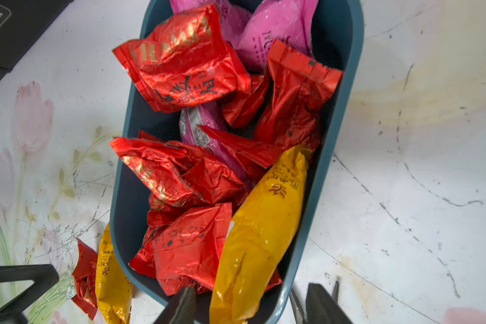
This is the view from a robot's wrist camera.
Query: Q: lateral offset of the yellow-orange packet at (256, 239) from the end effector's fingertips.
Result: right by 0.4 centimetres
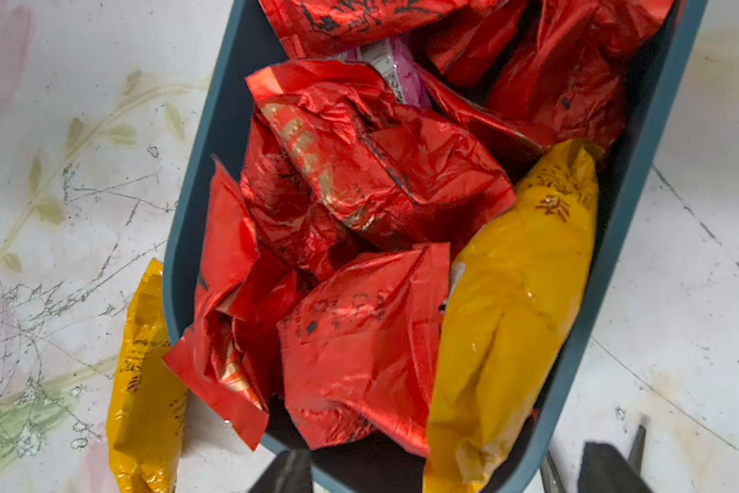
Query: Q: lateral offset of the yellow tea bag at (142, 388) from the end effector's fingertips.
Result: left by 14.2 centimetres
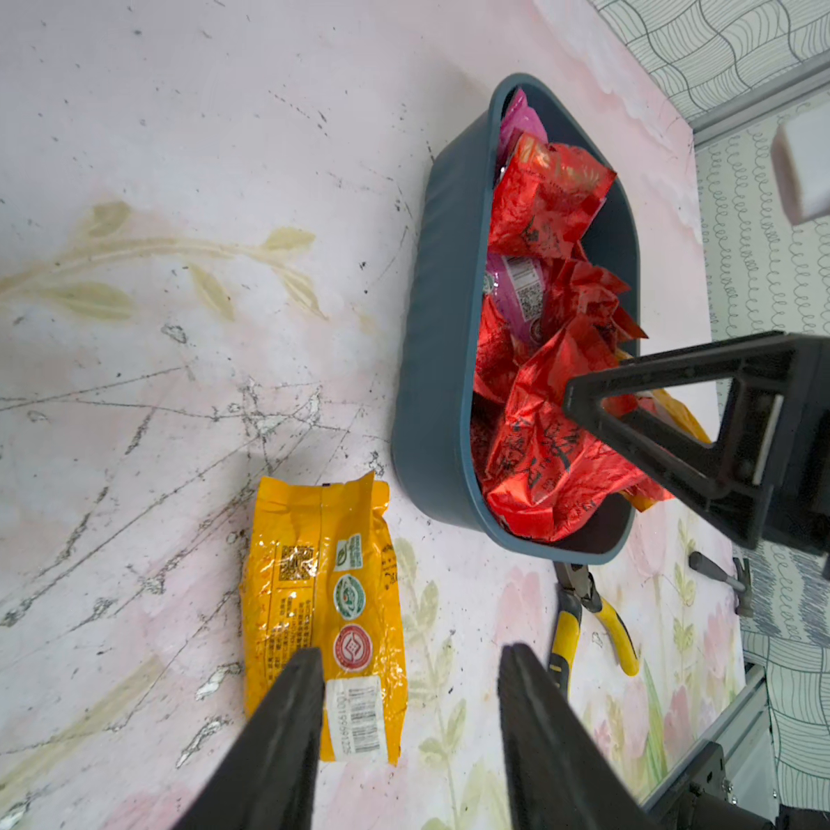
Query: Q: lateral offset of the yellow tea bag at (325, 579) from the end effector's fingertips.
Result: left by 3.4 centimetres
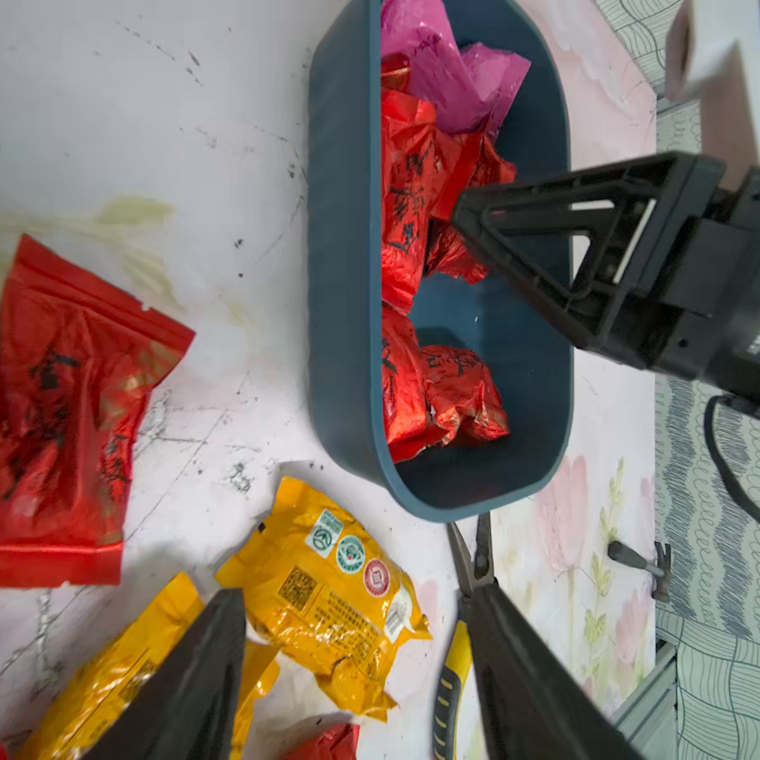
Query: Q: lateral offset of the box at (339, 263) from the end effector's fingertips.
Result: left by 0.8 centimetres
